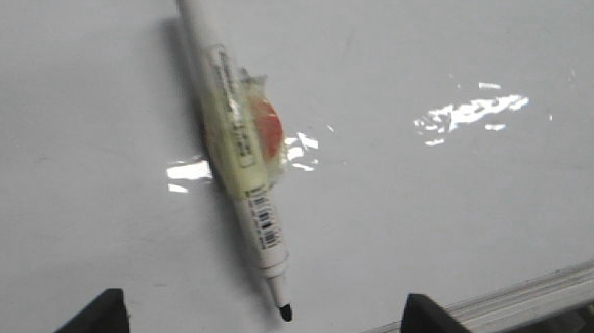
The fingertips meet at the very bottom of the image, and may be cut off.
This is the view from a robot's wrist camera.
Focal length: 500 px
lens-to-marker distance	18.5 centimetres
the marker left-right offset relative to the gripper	1.1 centimetres to the left
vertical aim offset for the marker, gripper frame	2.2 centimetres up
